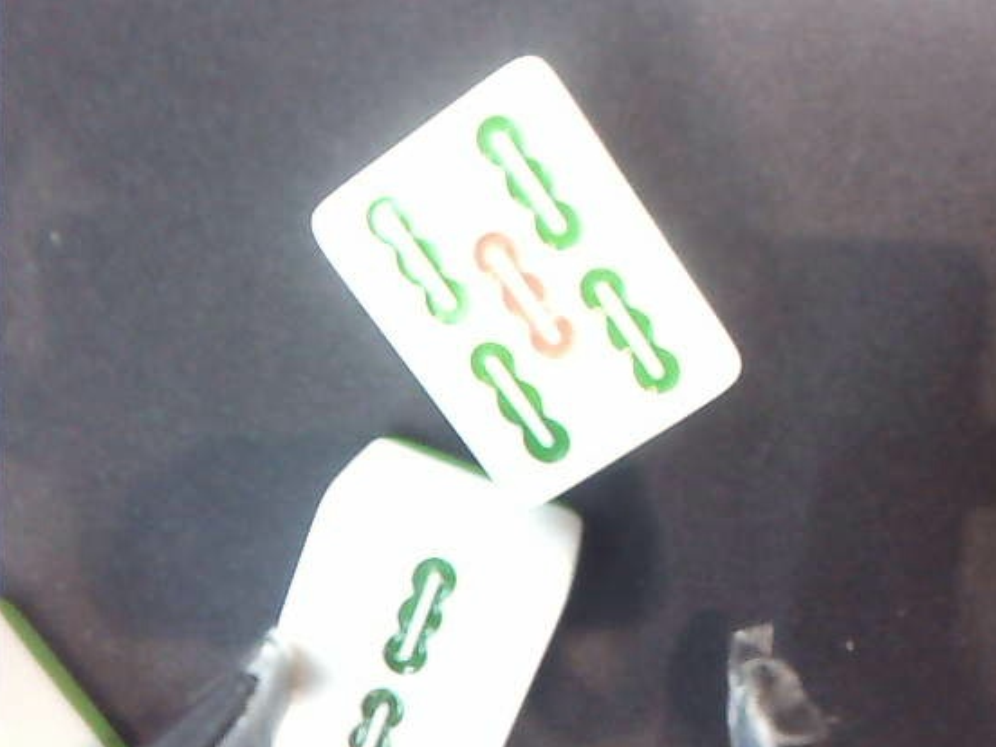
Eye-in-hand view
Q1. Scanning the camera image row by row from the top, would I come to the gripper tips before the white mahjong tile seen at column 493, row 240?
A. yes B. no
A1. B. no

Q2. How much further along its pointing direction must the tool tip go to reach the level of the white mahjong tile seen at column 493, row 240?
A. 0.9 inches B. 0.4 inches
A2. A. 0.9 inches

